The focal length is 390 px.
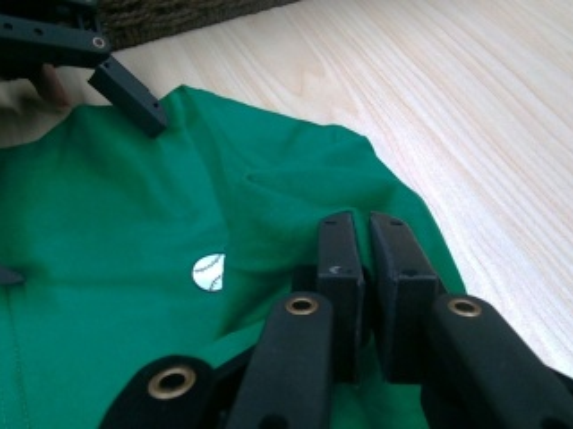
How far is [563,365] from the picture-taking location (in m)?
0.148

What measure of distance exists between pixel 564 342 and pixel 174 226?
0.588 ft

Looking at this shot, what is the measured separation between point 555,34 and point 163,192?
28.5 cm

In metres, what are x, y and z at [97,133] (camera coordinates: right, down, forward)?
(-0.097, -0.042, 0.209)

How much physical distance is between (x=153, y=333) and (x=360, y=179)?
4.23 inches

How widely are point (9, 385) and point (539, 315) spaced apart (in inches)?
8.45

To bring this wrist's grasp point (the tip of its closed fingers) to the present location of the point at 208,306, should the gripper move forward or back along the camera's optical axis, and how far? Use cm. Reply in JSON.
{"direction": "forward", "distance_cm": 5.6}

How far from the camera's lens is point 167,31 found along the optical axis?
0.264 meters

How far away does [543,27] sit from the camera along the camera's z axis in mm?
265

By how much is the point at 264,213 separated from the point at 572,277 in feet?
0.468

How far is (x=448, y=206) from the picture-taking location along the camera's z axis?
0.622 ft

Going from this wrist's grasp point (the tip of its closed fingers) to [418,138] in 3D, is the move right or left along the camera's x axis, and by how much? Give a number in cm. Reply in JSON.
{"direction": "right", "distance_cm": 5.6}

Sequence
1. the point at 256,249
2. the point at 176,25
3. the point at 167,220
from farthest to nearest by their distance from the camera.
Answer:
the point at 176,25 → the point at 167,220 → the point at 256,249

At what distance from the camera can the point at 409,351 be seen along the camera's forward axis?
0.242 feet

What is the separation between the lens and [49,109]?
23.6 cm

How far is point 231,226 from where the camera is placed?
0.171 m

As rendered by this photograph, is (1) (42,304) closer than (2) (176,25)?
Yes

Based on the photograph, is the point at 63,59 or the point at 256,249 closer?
the point at 256,249

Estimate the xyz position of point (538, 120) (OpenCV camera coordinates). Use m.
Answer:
(0.149, -0.056, 0.218)

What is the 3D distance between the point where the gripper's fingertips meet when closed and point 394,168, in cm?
10.5

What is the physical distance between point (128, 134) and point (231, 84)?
7.0 cm

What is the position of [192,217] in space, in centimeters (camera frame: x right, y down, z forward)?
(-4.4, 0.1, 19.0)

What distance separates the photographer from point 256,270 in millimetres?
149

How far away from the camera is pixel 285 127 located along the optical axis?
214 millimetres

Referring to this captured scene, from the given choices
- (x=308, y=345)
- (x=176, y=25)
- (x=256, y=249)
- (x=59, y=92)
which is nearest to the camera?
(x=308, y=345)

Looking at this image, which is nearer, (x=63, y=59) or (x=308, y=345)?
(x=308, y=345)

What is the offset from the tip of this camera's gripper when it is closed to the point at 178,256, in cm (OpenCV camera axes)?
(-6.7, 1.2, 6.9)
